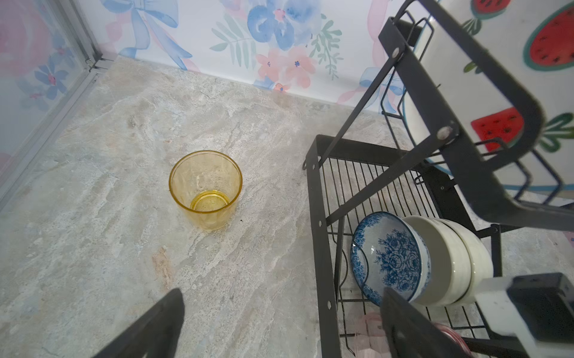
To slide the strut at (388, 177) horizontally in the image until it touches the amber tumbler at (205, 188), which way does the strut at (388, 177) move, right or left?
left
Annotating this image, I draw a line starting at the amber tumbler at (205, 188) and ending at the gripper. Does it head left or right?
right
Tapping the blue bowl at (391, 257) on its left edge sends it which way, toward the centre or away from the centre of the image?
away from the centre
